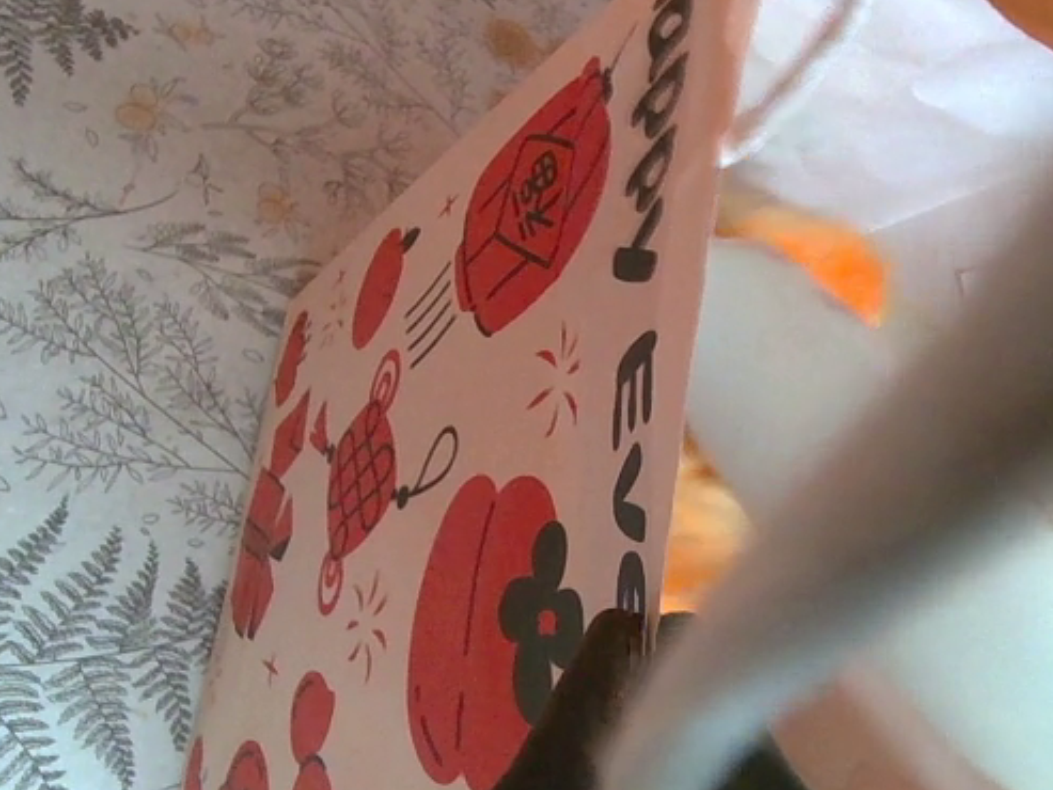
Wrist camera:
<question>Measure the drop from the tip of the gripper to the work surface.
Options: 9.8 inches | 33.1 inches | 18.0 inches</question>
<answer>9.8 inches</answer>
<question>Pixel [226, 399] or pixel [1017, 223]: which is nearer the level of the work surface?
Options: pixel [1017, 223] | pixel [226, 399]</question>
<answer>pixel [226, 399]</answer>
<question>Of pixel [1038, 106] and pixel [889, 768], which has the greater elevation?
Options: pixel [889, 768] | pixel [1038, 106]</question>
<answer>pixel [1038, 106]</answer>
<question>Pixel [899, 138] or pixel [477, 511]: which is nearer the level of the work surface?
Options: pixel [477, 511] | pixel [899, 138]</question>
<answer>pixel [477, 511]</answer>
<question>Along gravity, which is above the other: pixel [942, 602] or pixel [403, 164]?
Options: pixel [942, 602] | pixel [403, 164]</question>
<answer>pixel [942, 602]</answer>
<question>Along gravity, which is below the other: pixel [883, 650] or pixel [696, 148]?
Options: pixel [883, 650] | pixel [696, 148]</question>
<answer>pixel [883, 650]</answer>
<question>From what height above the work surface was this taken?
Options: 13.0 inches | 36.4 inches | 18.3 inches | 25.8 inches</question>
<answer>13.0 inches</answer>
